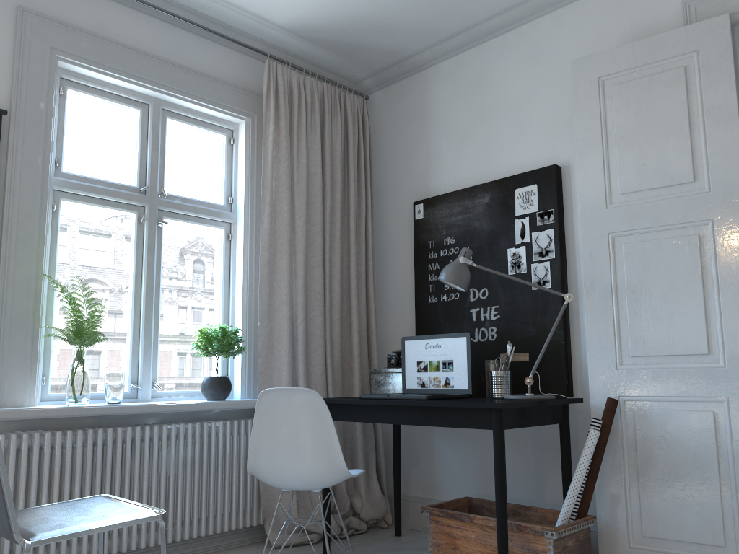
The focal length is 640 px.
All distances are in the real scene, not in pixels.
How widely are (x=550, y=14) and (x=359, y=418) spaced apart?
7.57ft

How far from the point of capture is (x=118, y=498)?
2.20m

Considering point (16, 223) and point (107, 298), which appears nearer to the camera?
point (16, 223)

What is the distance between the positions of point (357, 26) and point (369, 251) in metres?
1.30

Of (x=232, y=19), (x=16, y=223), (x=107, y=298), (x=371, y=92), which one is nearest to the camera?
(x=16, y=223)

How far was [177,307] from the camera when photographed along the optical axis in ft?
11.2

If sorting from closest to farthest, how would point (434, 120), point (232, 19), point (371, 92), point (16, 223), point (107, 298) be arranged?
point (16, 223) → point (107, 298) → point (232, 19) → point (434, 120) → point (371, 92)

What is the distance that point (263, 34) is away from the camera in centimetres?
368

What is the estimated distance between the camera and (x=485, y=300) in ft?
11.2

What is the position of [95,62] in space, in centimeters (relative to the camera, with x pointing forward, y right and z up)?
(310, -133, 110)

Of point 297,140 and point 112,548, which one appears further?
point 297,140

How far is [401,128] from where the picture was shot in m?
4.06

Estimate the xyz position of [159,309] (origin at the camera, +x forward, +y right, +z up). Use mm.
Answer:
(3323, -1089, -106)

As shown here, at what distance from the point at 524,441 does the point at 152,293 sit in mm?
2035

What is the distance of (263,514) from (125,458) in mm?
792

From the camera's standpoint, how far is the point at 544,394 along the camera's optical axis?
115 inches

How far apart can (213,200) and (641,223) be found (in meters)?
2.25

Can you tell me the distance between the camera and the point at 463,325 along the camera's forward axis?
3502mm

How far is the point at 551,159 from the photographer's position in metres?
3.27

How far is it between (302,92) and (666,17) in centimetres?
193

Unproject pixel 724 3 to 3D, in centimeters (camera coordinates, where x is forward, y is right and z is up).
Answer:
(271, 150, 121)

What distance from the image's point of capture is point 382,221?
411 cm

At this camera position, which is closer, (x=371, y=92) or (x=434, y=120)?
(x=434, y=120)
